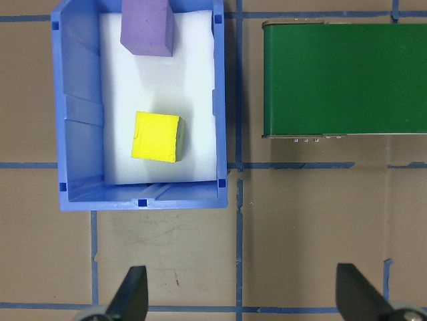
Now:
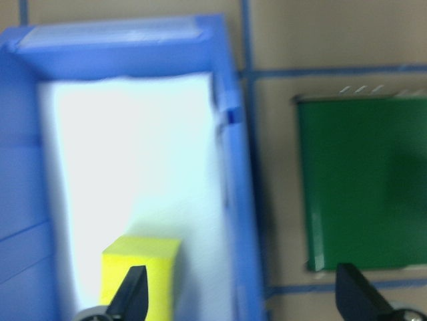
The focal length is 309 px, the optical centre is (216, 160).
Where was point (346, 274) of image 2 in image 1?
on the gripper
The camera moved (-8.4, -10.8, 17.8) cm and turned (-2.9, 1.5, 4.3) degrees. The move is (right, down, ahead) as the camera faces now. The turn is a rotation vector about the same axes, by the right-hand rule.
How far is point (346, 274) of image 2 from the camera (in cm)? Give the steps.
Same point in image 1: it moves with the camera, so can't triangulate
Depth: about 12.9 cm
